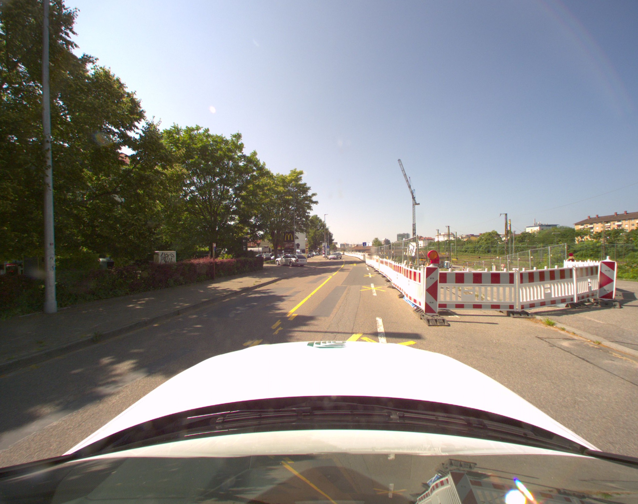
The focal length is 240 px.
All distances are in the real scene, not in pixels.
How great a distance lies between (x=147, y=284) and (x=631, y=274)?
26.5 m

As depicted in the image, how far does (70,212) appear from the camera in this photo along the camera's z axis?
26.7ft

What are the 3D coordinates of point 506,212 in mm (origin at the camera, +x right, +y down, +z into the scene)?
(46331, -9371, 60413)

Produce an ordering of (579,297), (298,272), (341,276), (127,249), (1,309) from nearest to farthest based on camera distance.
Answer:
(1,309) < (579,297) < (127,249) < (341,276) < (298,272)

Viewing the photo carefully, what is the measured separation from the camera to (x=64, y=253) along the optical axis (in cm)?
957

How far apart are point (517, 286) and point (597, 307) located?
3743 mm

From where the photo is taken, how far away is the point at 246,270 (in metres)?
17.4

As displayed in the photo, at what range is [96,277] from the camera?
23.9 feet

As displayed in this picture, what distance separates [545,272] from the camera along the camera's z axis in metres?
5.96

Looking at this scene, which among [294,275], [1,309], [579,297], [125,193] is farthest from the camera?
[294,275]

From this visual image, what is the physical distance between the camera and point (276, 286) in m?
11.7

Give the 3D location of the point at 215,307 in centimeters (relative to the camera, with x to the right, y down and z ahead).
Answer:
(-327, 171, 724)

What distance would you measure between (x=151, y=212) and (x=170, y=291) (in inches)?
128

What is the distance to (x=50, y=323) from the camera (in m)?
5.18

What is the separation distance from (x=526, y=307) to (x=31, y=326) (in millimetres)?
10950

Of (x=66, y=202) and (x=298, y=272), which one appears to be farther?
(x=298, y=272)

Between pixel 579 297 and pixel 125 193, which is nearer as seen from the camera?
pixel 579 297

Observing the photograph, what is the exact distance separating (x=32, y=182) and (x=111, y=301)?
3.68 m

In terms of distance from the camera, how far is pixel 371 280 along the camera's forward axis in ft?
41.5

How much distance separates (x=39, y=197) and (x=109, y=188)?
2.42 m

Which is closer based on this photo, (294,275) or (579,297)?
(579,297)

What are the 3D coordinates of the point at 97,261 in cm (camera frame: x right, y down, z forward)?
(-1238, 61, 1308)

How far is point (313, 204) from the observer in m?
36.4
